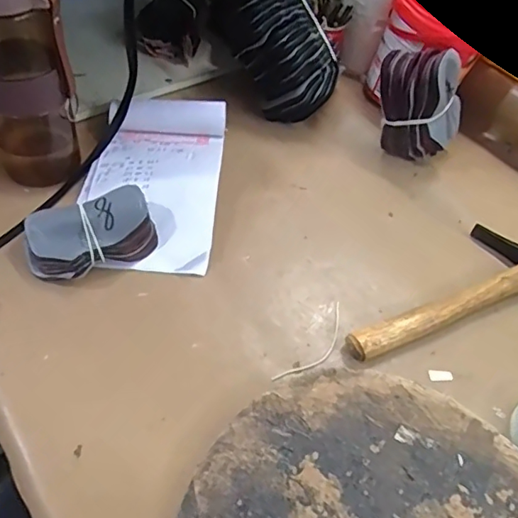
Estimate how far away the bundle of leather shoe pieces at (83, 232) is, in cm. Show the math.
Edges: (27, 254), (150, 217)
Actual size ≈ 11.9 cm
Apparent size = √((150 − 27)² + (254 − 217)²) = 128 px
Focal length ≈ 520 px
Distance from the camera = focal length × actual size / apparent size = 520 × 11.9 / 128 = 48.3 cm
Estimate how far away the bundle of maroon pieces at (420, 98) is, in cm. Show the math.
Edges: (420, 50), (420, 159)
Actual size ≈ 12.4 cm
Apparent size = 159 − 50 = 109 px
Distance from the camera = focal length × actual size / apparent size = 520 × 12.4 / 109 = 59.2 cm
